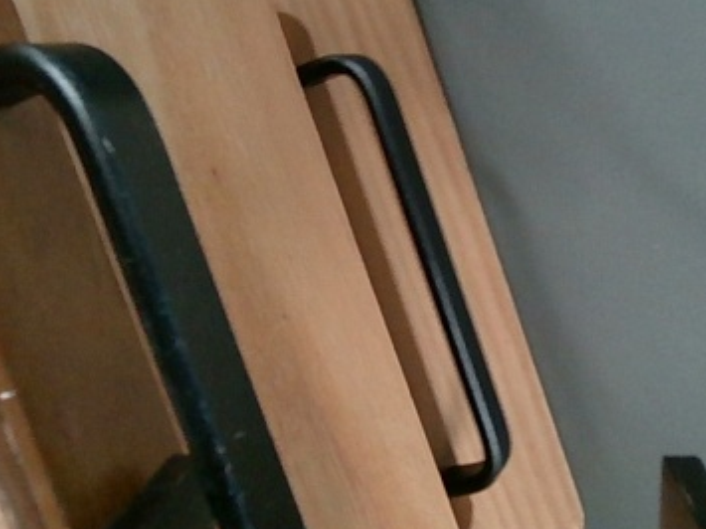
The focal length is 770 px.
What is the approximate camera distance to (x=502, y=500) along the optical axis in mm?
334

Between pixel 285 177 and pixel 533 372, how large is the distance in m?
0.22

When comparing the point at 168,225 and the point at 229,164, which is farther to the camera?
the point at 229,164

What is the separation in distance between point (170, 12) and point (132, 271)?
0.316 feet

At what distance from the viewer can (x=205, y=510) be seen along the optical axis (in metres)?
0.15

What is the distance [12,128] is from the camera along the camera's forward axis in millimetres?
154

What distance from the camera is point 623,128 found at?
0.35m

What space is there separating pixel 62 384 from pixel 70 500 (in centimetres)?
2.0

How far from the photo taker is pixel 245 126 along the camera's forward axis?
0.22 metres

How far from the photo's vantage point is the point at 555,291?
39.0cm

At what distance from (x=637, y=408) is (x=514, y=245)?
0.11m

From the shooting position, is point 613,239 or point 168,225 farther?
point 613,239

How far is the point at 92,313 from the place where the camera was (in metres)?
0.16

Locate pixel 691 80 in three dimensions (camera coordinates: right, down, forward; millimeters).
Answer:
(154, -84, 327)

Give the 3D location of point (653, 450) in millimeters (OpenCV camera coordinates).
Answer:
(156, 97, 387)

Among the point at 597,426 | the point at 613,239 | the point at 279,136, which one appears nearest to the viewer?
the point at 279,136

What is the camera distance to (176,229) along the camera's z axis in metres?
0.14
